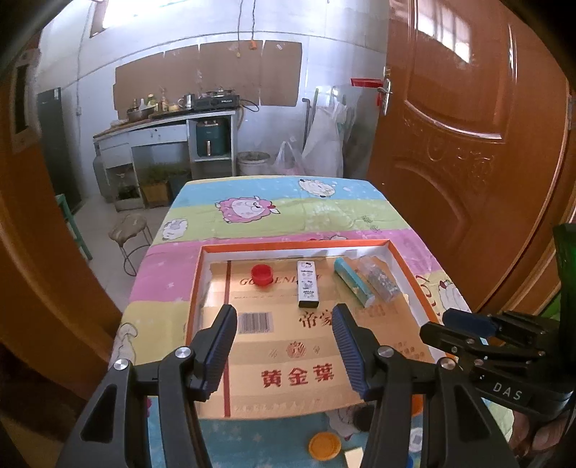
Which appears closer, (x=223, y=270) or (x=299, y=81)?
(x=223, y=270)

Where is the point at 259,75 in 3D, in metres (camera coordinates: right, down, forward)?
(-0.230, -1.535, 1.460)

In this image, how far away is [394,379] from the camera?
6.1 centimetres

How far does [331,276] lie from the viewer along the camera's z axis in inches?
12.51

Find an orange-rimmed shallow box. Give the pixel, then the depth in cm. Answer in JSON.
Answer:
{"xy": [292, 245], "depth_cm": 32.7}

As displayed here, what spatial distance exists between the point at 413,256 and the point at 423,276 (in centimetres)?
5.2

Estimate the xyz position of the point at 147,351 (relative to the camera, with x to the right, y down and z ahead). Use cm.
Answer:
(-16.3, 11.8, 20.4)

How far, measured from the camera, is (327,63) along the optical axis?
1.433 metres

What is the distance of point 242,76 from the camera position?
1.446m

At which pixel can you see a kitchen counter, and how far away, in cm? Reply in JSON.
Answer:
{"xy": [166, 122], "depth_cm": 117.9}

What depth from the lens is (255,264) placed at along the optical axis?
12.85 inches

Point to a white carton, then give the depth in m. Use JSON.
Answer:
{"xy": [308, 284], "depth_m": 0.286}

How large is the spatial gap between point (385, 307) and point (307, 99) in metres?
1.991

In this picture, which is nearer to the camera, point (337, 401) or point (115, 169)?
point (337, 401)

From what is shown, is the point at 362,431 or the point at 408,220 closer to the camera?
the point at 362,431

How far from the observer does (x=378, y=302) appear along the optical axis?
283mm

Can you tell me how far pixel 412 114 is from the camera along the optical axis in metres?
0.629

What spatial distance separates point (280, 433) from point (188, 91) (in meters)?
2.220

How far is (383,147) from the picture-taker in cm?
86.4

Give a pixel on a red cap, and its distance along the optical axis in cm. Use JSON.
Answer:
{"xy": [261, 274], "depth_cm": 30.0}

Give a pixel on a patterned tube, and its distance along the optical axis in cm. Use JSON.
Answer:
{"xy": [381, 281], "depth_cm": 28.9}

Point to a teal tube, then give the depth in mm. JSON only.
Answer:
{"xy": [352, 282], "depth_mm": 291}

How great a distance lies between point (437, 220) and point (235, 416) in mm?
767
